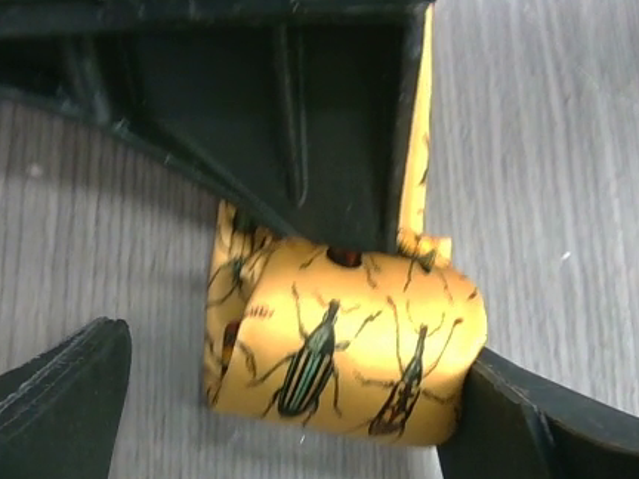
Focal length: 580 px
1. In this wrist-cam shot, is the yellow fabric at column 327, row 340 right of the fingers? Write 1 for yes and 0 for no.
1
